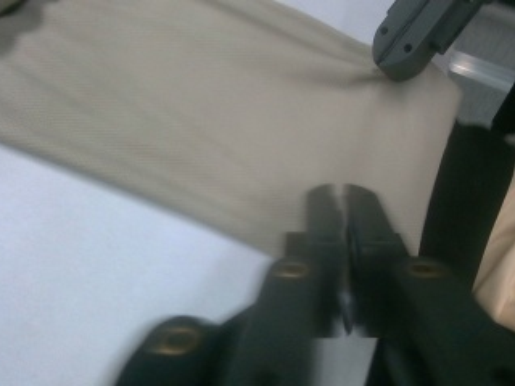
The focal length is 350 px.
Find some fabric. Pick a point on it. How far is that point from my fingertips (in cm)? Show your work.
Where the fingertips would meet: pixel (334, 216), depth ≈ 11.4 cm
Fabric: pixel (208, 100), depth ≈ 14.8 cm
Forward = object depth - fingertip depth = 14.8 - 11.4 = 3.4 cm
Right of the fingertips ≈ -5.0 cm
Down from the fingertips ≈ -4.7 cm
Straight-line distance = sqrt(forward^2 + right^2 + down^2) = sqrt(3.4^2 + (-5.0)^2 + (-4.7)^2) = 7.7 cm
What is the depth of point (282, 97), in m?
0.159
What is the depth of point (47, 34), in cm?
14.3
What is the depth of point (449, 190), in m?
0.240
